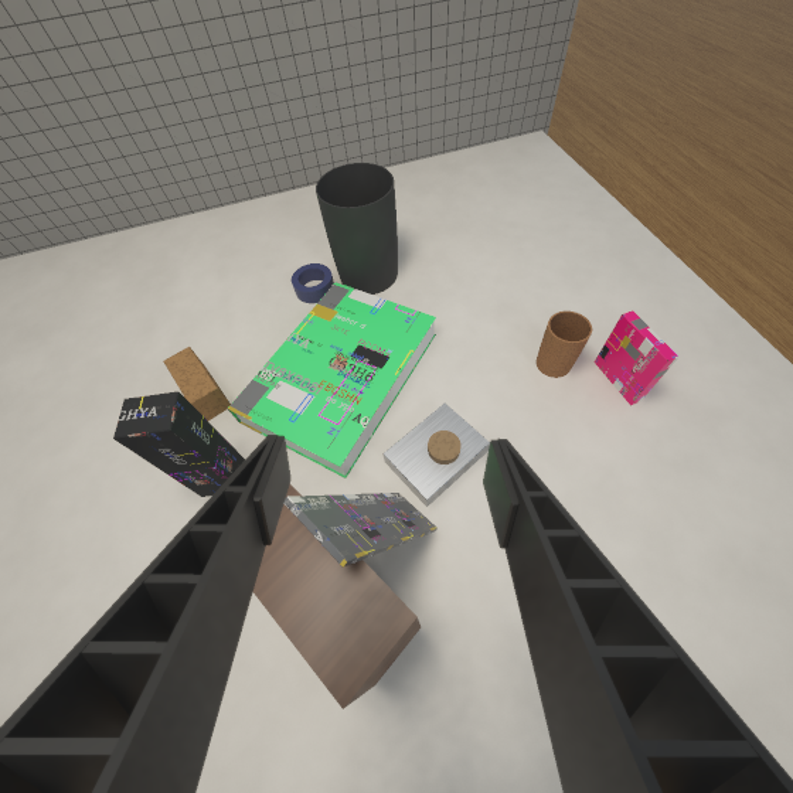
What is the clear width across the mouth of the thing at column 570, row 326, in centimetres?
4

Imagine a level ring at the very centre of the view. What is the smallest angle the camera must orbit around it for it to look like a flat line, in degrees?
58

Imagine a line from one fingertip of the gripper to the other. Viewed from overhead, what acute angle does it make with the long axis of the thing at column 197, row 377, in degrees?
51

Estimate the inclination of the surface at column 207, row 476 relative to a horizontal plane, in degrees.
90

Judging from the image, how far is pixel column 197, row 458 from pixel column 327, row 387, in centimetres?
13

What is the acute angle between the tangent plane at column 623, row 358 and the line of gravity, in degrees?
0

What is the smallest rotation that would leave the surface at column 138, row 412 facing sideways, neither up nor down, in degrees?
90

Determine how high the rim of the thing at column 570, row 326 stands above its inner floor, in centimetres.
5

